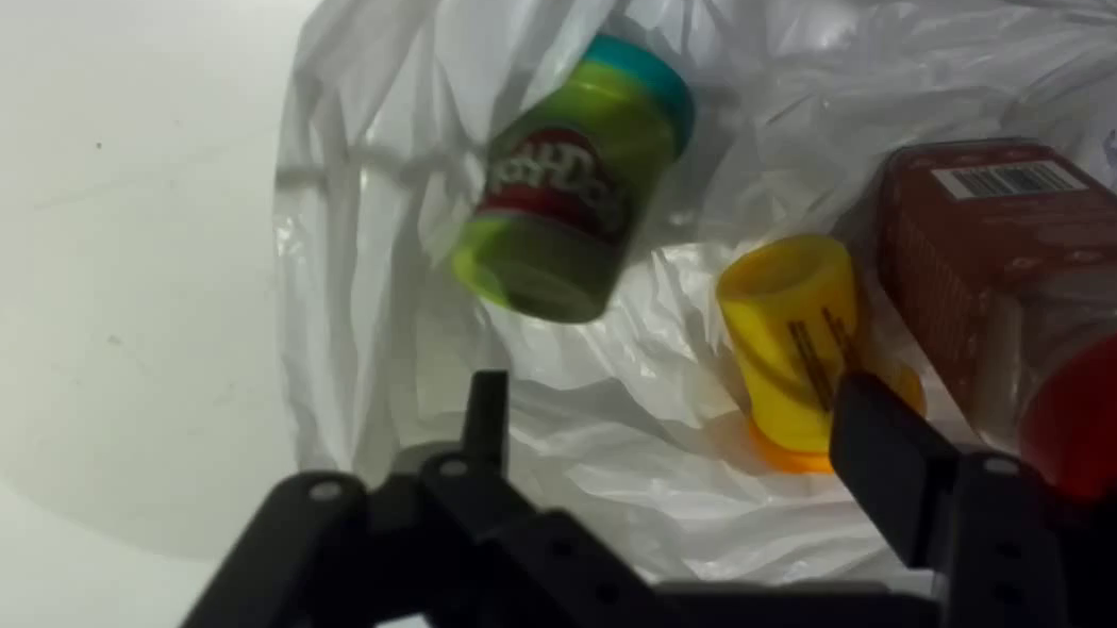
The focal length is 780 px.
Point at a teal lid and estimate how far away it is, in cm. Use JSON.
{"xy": [649, 73], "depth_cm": 19.6}
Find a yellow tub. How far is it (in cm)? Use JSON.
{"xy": [795, 342], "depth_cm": 20.8}
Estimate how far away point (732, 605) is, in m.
0.093
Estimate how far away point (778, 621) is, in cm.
9.1
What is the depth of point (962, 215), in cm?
18.2
